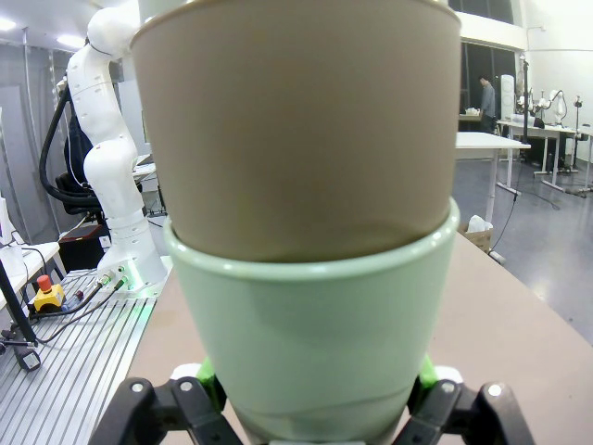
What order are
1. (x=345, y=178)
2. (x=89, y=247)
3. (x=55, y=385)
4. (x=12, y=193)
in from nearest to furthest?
(x=345, y=178), (x=55, y=385), (x=89, y=247), (x=12, y=193)

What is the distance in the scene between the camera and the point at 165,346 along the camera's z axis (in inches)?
17.61

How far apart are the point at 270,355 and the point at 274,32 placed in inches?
2.48

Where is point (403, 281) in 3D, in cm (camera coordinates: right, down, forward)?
(2.3, 1.0, 6.4)

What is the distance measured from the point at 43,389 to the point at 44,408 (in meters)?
0.06

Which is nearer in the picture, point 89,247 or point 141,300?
point 141,300

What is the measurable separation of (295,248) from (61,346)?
0.83m

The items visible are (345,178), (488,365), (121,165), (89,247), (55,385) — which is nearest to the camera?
(345,178)

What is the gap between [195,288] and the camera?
2.82 inches

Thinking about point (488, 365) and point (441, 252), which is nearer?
point (441, 252)

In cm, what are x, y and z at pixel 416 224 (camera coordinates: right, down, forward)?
(2.5, -0.1, 6.3)

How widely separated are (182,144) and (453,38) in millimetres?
56

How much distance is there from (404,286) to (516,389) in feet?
1.07

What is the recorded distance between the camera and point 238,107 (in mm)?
51

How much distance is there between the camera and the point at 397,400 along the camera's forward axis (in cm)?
8.6

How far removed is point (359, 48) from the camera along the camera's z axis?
0.153 ft

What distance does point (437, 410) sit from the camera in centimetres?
7.9

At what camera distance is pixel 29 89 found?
9.656ft

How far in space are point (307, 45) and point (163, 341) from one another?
1.611ft

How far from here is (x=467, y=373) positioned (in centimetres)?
30.4

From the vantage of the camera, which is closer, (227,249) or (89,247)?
(227,249)

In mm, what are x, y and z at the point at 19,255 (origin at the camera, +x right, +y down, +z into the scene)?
(-805, 71, 787)

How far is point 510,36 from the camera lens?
4071 millimetres
